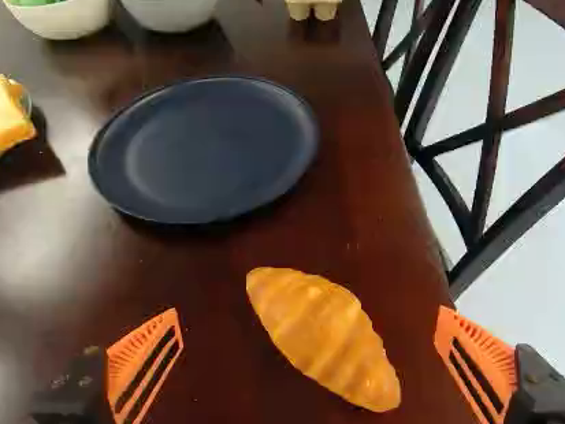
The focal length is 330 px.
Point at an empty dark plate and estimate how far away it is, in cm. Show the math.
Pixel: (205, 153)
Edge pixels: (87, 166), (318, 137)
Apparent span = sqrt((318 - 87)**2 + (166 - 137)**2) = 233 px
Physical span ~ 25.4 cm
Distance from the camera = focal length * physical span / apparent span = 330 * 25.4 / 233 = 36.0 cm
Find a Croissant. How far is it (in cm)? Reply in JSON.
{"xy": [323, 337], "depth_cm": 21.7}
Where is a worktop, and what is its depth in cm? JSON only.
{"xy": [132, 252], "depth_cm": 30.7}
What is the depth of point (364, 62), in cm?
48.7
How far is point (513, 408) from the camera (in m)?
0.115
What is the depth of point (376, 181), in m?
0.354
